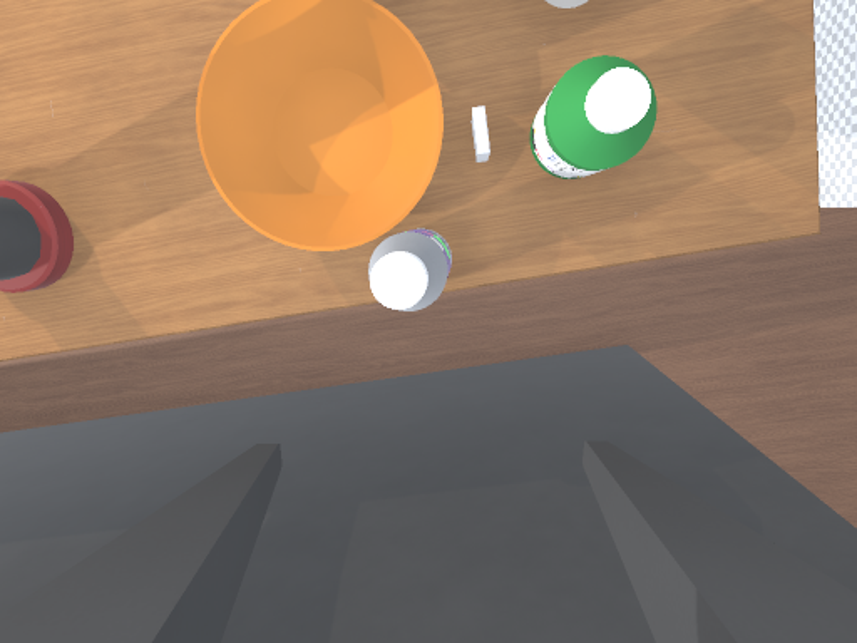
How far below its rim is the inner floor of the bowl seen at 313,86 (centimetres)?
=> 4.0 cm
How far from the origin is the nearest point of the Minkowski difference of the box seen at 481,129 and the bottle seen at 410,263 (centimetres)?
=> 6.1 cm
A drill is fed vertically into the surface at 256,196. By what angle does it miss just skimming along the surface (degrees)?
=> 43°
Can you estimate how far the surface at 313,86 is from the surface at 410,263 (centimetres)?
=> 20.6 cm
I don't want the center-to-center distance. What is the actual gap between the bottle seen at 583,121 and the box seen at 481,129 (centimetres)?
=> 3.3 cm
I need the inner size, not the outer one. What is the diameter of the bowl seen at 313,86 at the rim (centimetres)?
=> 16.8 cm
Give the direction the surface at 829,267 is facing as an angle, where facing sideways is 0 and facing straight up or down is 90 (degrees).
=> 90°
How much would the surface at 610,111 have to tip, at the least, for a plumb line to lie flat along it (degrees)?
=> 90°
